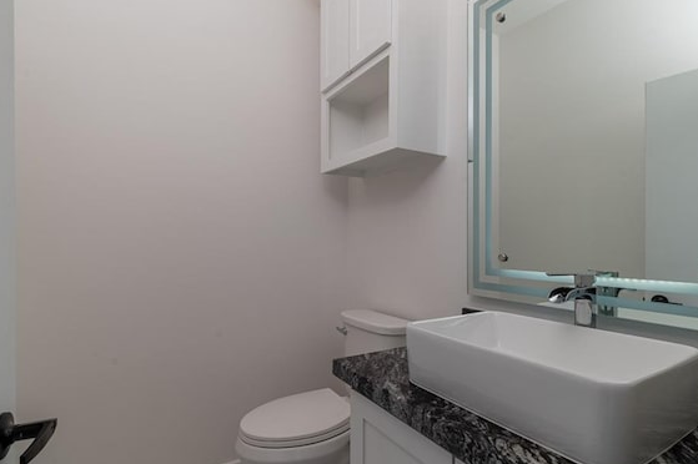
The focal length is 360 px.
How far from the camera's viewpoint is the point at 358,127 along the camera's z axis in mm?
1731

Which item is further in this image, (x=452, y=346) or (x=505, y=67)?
(x=505, y=67)

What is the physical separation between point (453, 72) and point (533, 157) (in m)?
0.44

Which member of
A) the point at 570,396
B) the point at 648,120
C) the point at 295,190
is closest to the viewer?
the point at 570,396

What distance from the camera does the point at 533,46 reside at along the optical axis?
108 cm

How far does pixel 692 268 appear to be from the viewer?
0.75m

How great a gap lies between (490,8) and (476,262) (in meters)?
0.82

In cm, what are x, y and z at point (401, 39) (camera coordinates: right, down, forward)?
(18, -65, 123)

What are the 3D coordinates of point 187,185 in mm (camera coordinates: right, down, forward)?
(-695, -200, 1540)

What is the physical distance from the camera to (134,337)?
1.43m

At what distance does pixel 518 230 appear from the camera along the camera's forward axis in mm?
1102

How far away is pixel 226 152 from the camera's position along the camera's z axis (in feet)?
5.33

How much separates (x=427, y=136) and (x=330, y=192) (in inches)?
28.5

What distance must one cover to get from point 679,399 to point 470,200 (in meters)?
0.76

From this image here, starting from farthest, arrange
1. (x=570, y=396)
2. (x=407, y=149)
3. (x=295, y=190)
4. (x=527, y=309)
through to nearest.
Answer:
(x=295, y=190)
(x=407, y=149)
(x=527, y=309)
(x=570, y=396)

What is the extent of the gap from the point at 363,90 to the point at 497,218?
2.67 feet

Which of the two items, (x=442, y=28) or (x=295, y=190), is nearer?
(x=442, y=28)

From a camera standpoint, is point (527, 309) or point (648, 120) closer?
point (648, 120)

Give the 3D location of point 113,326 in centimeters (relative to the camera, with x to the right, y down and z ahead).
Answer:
(-93, 37, 139)

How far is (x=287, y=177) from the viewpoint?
177 centimetres

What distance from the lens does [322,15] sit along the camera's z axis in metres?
1.64

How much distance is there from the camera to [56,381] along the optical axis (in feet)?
4.23

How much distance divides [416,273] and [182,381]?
3.60 ft
